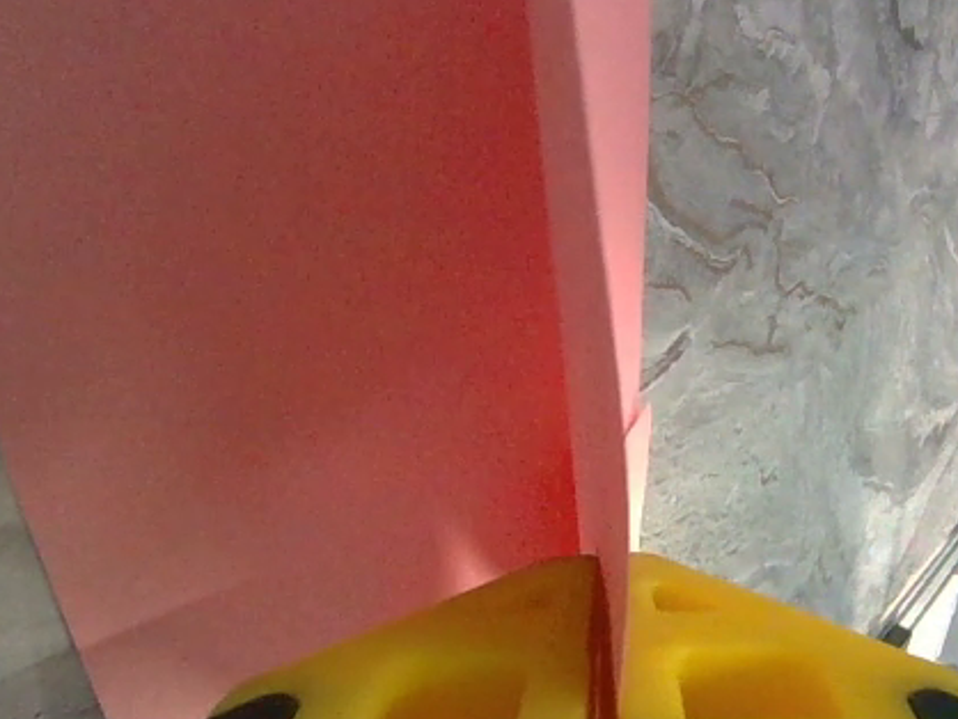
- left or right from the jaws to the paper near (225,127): left
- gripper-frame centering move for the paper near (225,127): 3.6 centimetres left, 4.7 centimetres up
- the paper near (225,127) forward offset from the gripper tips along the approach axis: 1.3 centimetres
